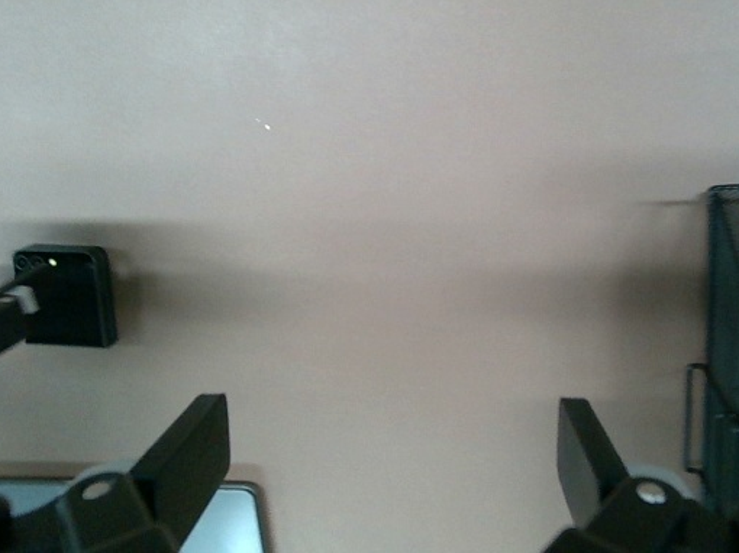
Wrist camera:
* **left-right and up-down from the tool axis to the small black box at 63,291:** 28.6 centimetres left; 4.0 centimetres down
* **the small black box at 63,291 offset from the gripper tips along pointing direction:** 28.3 centimetres
